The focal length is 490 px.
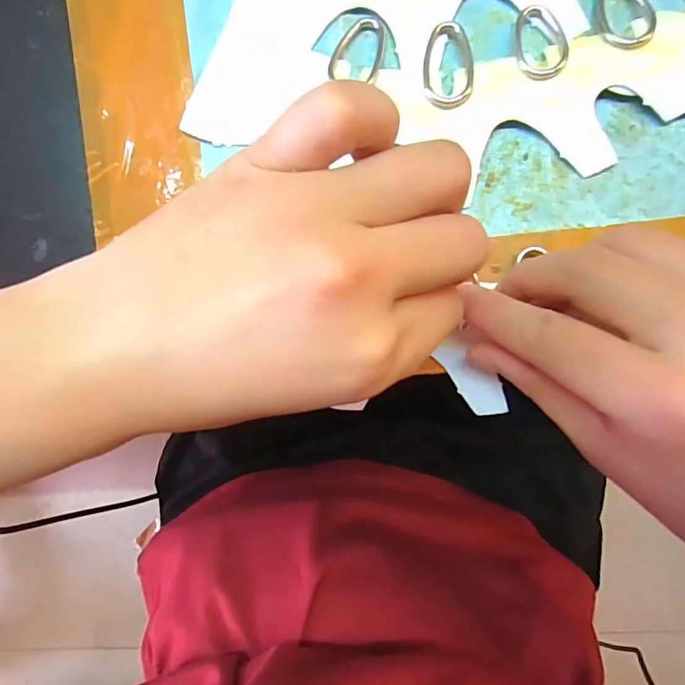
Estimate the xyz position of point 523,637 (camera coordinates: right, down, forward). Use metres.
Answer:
(0.112, 0.182, 0.301)

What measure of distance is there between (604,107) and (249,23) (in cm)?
14.8

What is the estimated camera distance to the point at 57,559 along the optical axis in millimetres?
992

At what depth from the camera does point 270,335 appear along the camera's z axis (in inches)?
4.47

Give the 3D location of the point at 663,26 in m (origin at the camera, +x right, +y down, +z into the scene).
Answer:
(0.122, -0.120, 0.185)

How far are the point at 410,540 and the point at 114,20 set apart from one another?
1.083 feet

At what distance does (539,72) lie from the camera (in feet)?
0.623

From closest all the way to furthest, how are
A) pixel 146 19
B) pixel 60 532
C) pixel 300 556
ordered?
1. pixel 146 19
2. pixel 300 556
3. pixel 60 532

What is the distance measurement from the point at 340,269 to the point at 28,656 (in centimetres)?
130.4

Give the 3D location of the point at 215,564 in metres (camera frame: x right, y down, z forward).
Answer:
(-0.084, 0.147, 0.323)

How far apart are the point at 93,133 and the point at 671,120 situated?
23.7cm

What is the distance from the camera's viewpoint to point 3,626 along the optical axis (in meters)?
1.027

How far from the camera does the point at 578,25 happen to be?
19.0cm

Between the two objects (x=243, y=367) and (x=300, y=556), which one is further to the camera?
(x=300, y=556)

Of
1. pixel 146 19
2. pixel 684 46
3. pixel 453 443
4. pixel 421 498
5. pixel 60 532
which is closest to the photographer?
pixel 684 46

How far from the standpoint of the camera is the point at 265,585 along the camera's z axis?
1.004 feet

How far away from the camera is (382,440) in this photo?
40.3 cm

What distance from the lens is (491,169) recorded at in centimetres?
19.9

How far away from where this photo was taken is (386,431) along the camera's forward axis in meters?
0.403

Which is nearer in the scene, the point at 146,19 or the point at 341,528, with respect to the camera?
the point at 146,19

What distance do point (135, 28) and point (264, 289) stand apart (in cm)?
16.7

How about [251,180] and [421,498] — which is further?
[421,498]

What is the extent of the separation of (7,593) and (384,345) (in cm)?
127.1
